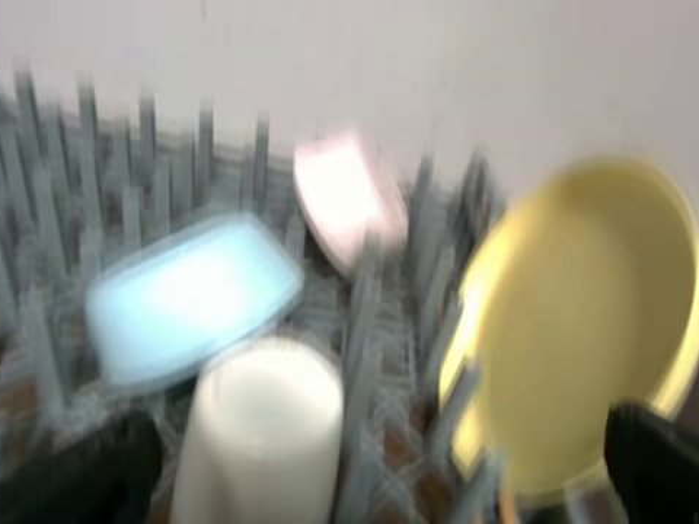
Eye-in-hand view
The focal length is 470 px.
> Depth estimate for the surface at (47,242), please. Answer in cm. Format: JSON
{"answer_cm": 34.2}
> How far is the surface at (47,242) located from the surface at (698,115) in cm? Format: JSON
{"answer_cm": 68.8}
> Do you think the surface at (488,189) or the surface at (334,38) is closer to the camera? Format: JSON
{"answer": "surface at (488,189)"}
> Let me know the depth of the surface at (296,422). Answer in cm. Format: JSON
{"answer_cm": 17.2}
